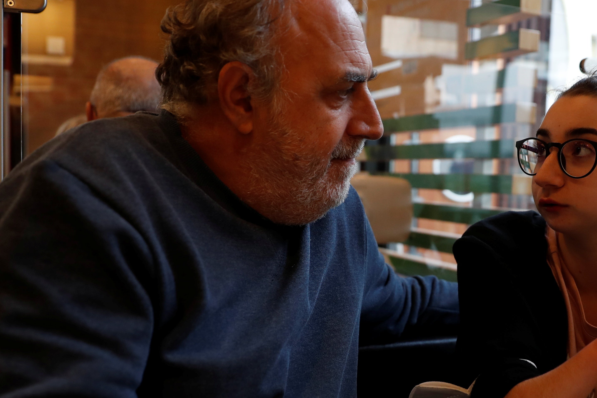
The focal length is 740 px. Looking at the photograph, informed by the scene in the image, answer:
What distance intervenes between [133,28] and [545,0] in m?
1.50

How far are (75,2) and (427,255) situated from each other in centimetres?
141

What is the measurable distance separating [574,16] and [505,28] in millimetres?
396

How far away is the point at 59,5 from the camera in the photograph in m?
2.24

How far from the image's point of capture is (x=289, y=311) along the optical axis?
101cm

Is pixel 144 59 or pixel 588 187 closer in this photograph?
pixel 588 187

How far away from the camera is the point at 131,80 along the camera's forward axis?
8.63 feet

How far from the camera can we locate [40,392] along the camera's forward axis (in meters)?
0.68

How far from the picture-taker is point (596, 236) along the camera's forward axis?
1.26 m

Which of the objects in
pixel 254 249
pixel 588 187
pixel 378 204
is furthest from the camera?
pixel 378 204

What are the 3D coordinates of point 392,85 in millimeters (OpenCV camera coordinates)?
(374, -447, 2946)

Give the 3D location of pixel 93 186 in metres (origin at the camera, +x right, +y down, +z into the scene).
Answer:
(-0.23, -0.01, 0.87)

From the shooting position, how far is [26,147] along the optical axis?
2.21m

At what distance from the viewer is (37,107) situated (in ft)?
7.59

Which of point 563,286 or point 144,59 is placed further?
point 144,59

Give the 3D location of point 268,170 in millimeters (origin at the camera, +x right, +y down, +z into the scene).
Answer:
(-42, -40, 1095)

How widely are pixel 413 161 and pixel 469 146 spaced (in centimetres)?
26

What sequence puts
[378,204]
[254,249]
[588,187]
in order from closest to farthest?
[254,249], [588,187], [378,204]

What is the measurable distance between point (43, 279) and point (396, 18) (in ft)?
7.43

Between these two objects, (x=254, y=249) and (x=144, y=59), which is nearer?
(x=254, y=249)

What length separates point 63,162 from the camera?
884 millimetres

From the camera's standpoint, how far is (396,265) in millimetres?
2715

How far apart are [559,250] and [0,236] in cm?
94
